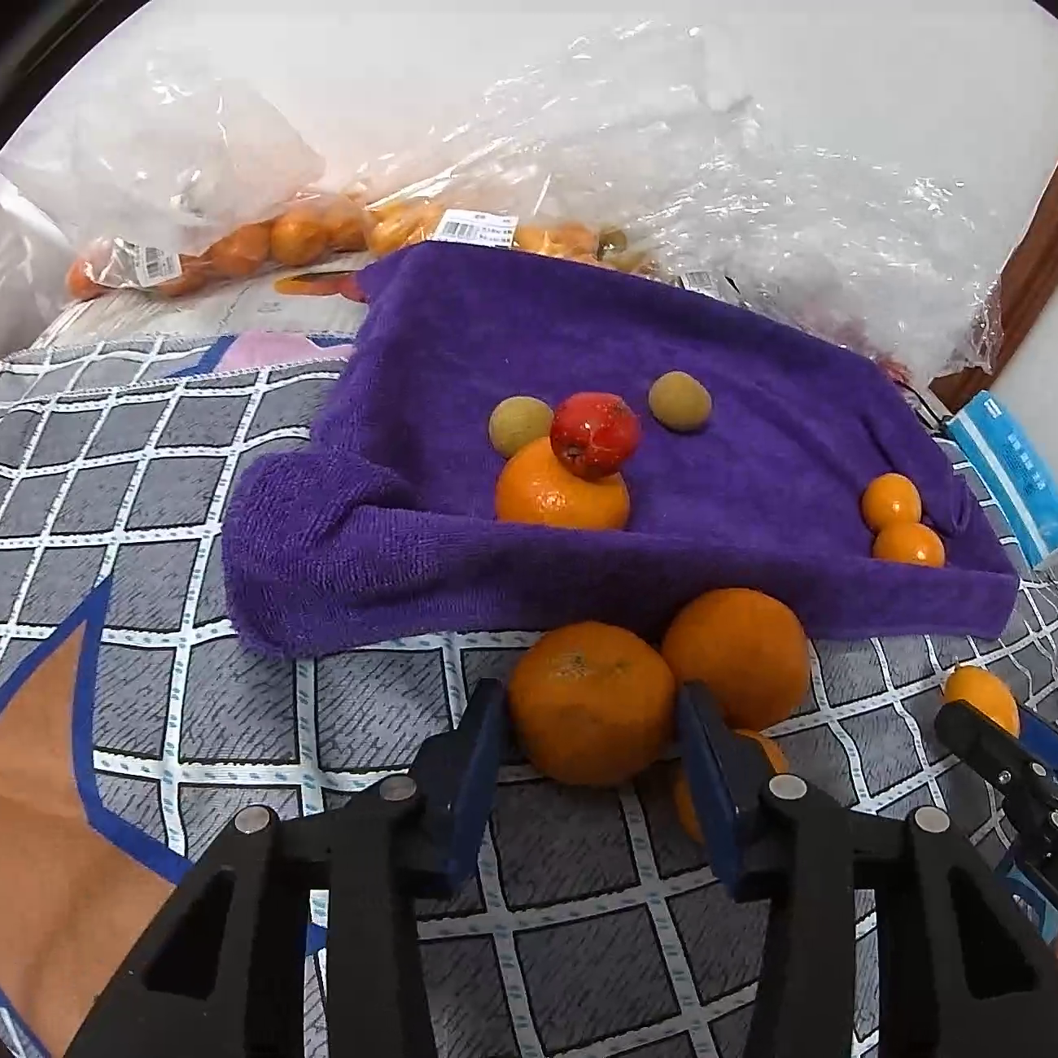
If the items were numbered upward starting from the bottom of the picture, which of the large orange at pixel 591,706 or the red fruit at pixel 595,433 gets the smaller number?
Answer: the large orange
If you spun the picture half a turn, which of the large orange at pixel 591,706 or the red fruit at pixel 595,433 would sit higher in the frame?
Answer: the large orange
